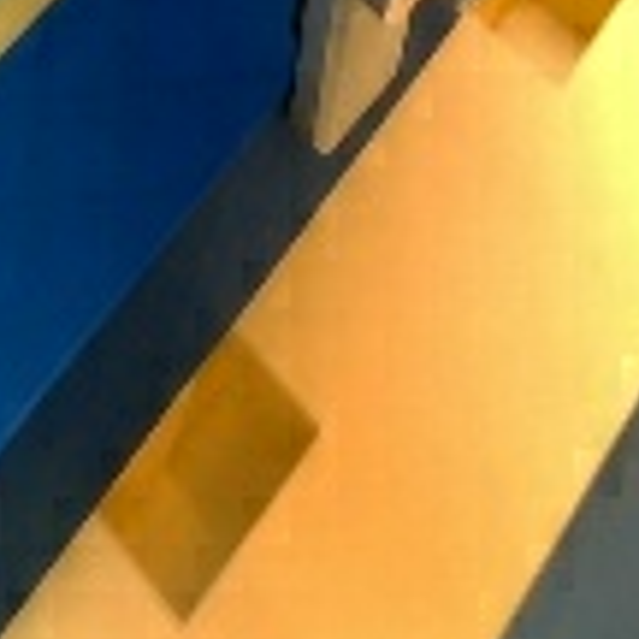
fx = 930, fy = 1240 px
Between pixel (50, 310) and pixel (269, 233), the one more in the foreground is pixel (50, 310).
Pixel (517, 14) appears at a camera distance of 217 mm.
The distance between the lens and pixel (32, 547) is 133 mm.
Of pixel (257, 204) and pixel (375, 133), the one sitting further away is pixel (375, 133).
